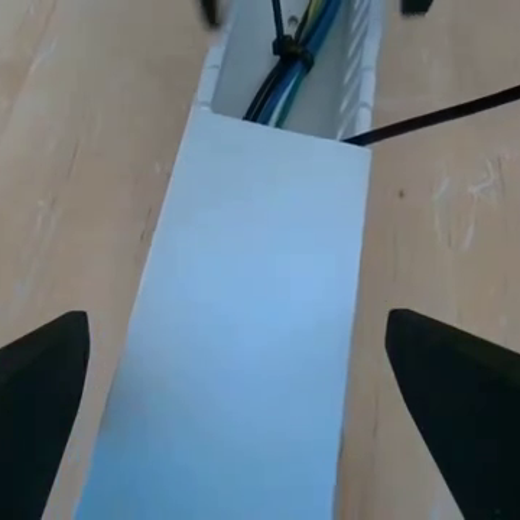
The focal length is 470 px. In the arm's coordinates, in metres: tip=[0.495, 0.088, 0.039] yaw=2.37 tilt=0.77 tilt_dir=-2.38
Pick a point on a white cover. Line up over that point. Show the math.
White cover: at (240, 289)
Going straight down, the gripper lands at: (244, 339)
Offset right in the picture ≈ -0.001 m
Offset up in the picture ≈ 0.009 m
Picture right, in the arm's axes = (cos(yaw), sin(yaw)) = (cos(2.37), sin(2.37)) = (-0.717, 0.697)
Picture up, in the arm's axes = (-sin(yaw), cos(yaw)) = (-0.697, -0.717)
Move = offset right × picture right + offset up × picture up = -0.001 × (-0.717, 0.697) + 0.009 × (-0.697, -0.717) = (-0.006, -0.007) m
Target = tip + move = (0.495, 0.088) + (-0.006, -0.007) = (0.489, 0.081) m
Distance to move = √((-0.006)² + (-0.007)²) = 0.009 m
Lined up to begin with (within 0.02 m)? 0.009 < 0.02, so yes
